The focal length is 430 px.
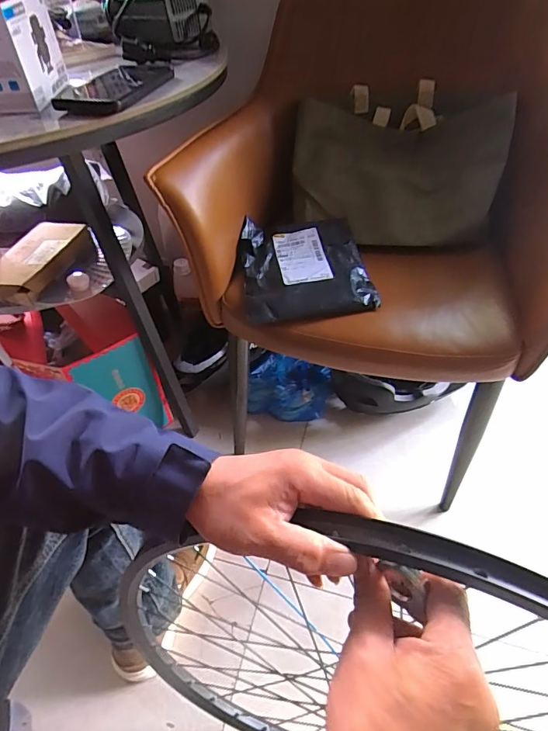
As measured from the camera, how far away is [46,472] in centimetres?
30.9

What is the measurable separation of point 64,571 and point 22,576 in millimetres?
44

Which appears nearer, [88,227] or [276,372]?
[88,227]

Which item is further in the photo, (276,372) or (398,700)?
(276,372)

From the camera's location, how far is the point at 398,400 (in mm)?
919

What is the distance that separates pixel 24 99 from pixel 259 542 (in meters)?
0.493

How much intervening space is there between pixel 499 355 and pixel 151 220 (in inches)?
38.30

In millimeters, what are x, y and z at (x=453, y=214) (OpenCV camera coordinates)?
(293, -246, 709)

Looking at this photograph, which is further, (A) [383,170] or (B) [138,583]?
(A) [383,170]

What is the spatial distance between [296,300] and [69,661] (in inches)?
27.02

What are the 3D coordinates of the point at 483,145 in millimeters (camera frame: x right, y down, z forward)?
(334, -352, 695)

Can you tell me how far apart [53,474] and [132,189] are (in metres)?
0.801

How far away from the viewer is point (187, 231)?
1.975ft

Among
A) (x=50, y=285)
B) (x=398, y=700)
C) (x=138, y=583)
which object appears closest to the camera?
(x=398, y=700)

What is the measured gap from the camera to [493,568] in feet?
0.899

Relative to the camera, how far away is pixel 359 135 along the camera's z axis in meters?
0.737

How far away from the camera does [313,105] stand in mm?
720

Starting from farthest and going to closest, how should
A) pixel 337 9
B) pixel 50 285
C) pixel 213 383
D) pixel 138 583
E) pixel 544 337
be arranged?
pixel 213 383 > pixel 50 285 > pixel 337 9 > pixel 544 337 > pixel 138 583

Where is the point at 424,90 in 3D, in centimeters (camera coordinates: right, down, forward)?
(24.7, -45.0, 71.1)

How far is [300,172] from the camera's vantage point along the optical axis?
2.430ft

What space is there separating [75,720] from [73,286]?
672 millimetres

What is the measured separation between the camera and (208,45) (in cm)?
64.5

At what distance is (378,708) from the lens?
235 mm
